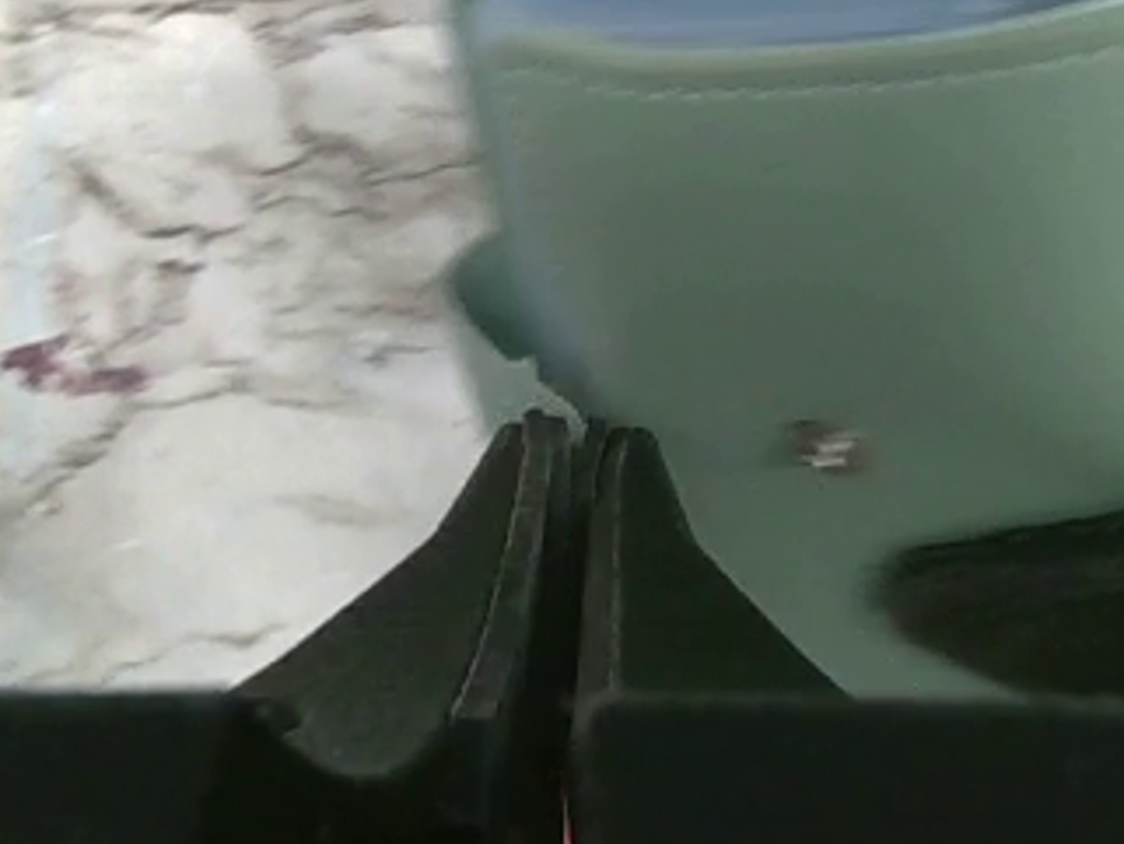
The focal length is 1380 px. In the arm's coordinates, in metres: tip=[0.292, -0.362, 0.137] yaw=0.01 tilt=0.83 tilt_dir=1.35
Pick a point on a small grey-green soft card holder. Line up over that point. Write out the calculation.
Small grey-green soft card holder: pixel (880, 208)
Going straight down, the gripper lands at: (456, 340)
Error right in the image ≈ 0.019 m
Error up in the image ≈ 0.027 m
Image right, in the arm's axes = (cos(yaw), sin(yaw)) = (cos(0.01), sin(0.01)) = (1.000, 0.010)
Image up, in the arm's axes = (-sin(yaw), cos(yaw)) = (-0.010, 1.000)
Move = error right × image right + error up × image up = 0.019 × (1.000, 0.010) + 0.027 × (-0.010, 1.000) = (0.019, 0.027) m
Goal = tip + move = (0.292, -0.362) + (0.019, 0.027) = (0.311, -0.335) m
Length of the move = √(0.019² + 0.027²) = 0.033 m
Lined up before moving (within 0.02 m)? 0.033 ≥ 0.02, so no
